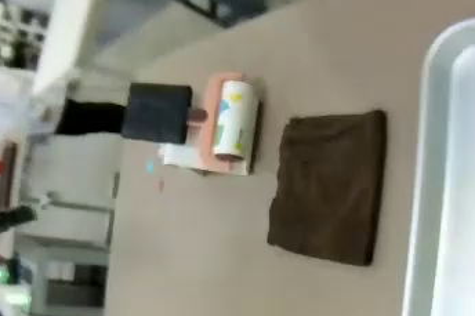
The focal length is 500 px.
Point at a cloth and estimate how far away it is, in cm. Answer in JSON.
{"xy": [329, 186], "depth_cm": 55.1}
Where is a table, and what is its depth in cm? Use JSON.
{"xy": [260, 291], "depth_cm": 62.9}
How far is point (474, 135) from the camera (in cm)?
42.6
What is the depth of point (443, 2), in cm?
46.2
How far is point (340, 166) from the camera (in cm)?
54.0
